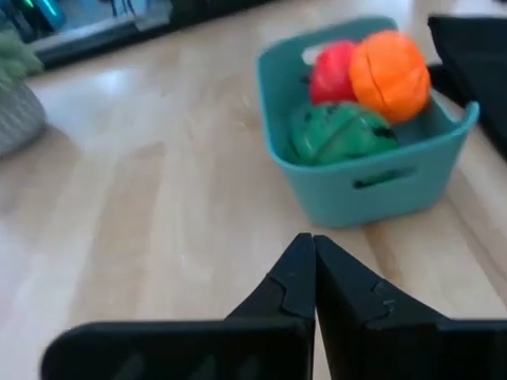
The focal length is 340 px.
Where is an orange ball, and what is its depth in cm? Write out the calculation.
Position in the image: (389, 69)
Edge pixels: (375, 33), (404, 121)
Size in the image = √((404 − 375)² + (121 − 33)²) = 93 px
Physical size ≈ 5.4 cm
Depth = focal length × physical size ÷ size in the image = 340 × 5.4 ÷ 93 = 19.7 cm
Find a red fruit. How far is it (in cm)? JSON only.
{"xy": [330, 78], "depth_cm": 22.8}
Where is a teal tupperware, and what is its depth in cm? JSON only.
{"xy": [368, 189], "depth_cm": 17.3}
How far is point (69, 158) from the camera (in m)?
0.337
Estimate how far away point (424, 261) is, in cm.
18.0
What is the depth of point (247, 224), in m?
0.226
